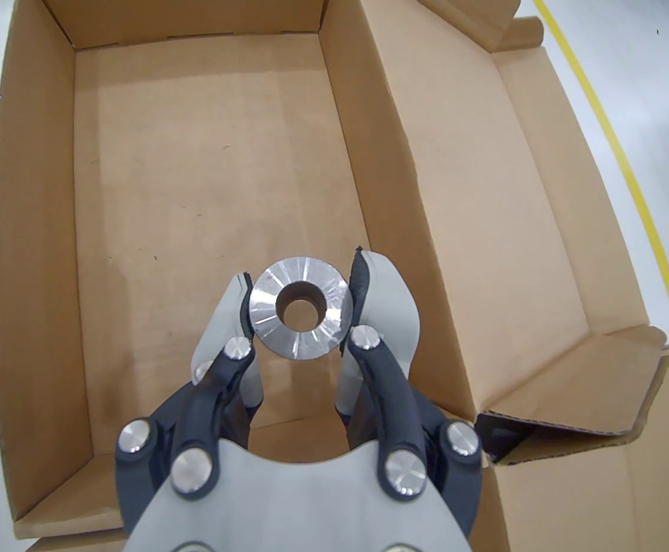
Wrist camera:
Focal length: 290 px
camera depth of the spot at pixel 99,530 ... 4 in
the spot at pixel 156,52 camera distance ... 8 in
the spot at pixel 180,368 z distance from camera ... 7 in
the spot at pixel 180,368 / the spot at pixel 376,397 distance ... 6 in
